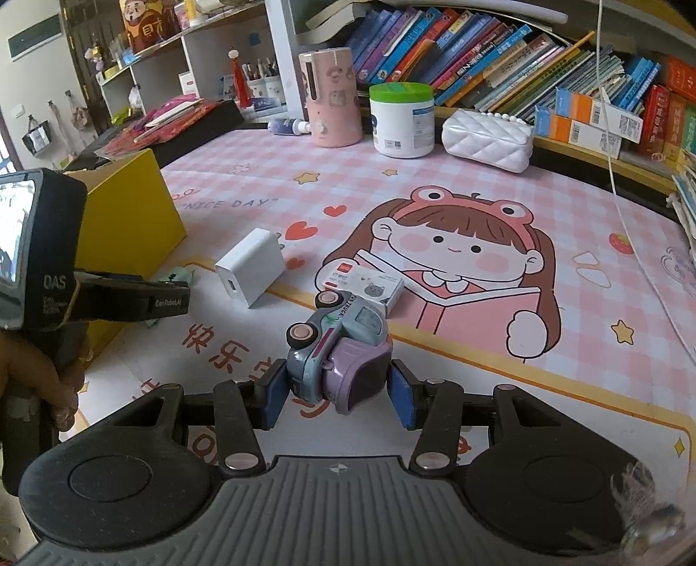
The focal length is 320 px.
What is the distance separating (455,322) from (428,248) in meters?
0.089

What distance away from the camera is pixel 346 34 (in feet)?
1.632

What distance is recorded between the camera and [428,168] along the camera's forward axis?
16.20 inches

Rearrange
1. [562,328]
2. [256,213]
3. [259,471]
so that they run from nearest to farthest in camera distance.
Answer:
[259,471] < [562,328] < [256,213]

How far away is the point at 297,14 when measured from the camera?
47.0cm

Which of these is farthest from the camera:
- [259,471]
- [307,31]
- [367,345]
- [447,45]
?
[307,31]

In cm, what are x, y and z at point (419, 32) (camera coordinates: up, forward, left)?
(45.3, 42.7, -14.7)

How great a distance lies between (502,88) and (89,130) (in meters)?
2.858

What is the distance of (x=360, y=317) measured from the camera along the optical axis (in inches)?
5.29

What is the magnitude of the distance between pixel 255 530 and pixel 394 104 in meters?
0.461

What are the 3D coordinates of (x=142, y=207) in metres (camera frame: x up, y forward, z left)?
(0.082, 0.278, 0.195)

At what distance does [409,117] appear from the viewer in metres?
0.392

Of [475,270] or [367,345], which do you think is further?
[475,270]

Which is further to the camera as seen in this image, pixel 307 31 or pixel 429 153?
pixel 307 31

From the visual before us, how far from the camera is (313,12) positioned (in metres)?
0.484

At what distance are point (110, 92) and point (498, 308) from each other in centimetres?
173.5

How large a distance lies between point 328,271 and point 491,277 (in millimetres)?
145

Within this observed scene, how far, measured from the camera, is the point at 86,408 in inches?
8.24

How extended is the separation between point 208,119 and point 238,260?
60.6cm

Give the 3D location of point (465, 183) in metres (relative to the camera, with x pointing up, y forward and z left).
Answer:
(0.134, 0.375, -0.165)

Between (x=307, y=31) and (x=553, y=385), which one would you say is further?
(x=307, y=31)

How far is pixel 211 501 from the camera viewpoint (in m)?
0.044

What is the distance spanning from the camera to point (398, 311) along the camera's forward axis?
0.247 meters
